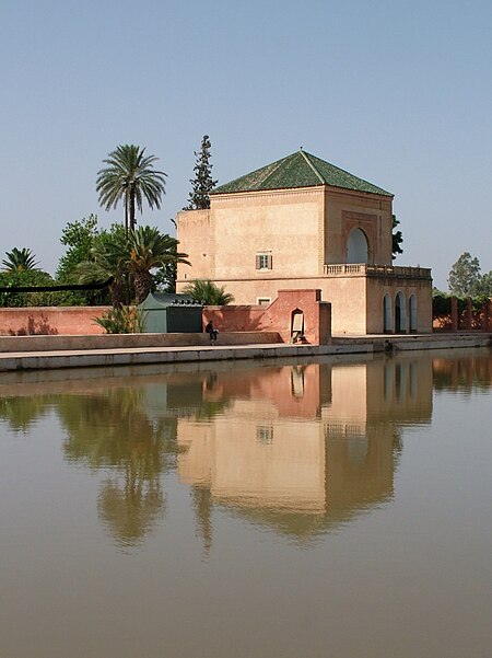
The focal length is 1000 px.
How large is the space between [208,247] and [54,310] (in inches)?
413

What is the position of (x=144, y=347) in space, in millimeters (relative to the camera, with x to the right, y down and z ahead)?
(-3062, 563, 30281)

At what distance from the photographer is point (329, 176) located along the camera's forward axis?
141 ft

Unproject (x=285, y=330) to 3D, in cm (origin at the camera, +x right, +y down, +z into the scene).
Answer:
(141, 4, 3538)

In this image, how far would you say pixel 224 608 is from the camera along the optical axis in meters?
5.95

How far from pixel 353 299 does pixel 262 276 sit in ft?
15.5

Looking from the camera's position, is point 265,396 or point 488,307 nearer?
point 265,396

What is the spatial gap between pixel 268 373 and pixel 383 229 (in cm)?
2255

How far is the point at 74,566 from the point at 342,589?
1849mm

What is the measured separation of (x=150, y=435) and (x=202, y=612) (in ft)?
24.3

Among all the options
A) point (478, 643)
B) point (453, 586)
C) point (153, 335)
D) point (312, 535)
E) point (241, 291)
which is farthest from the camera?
point (241, 291)

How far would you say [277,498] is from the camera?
9.00m

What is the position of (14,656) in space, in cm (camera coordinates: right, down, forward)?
(-120, 170, 520)

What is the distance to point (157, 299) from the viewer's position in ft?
109

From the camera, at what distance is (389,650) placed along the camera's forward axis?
529 centimetres

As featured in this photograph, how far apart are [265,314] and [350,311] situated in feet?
19.2

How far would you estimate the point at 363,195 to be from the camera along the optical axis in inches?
1737

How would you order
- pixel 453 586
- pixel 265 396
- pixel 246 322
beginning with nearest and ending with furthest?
pixel 453 586, pixel 265 396, pixel 246 322

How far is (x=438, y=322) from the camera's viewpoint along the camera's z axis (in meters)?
49.6

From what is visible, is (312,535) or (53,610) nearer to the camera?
(53,610)

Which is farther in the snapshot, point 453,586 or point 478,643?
point 453,586

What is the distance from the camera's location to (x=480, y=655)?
524 cm

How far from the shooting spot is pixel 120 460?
11.2 metres
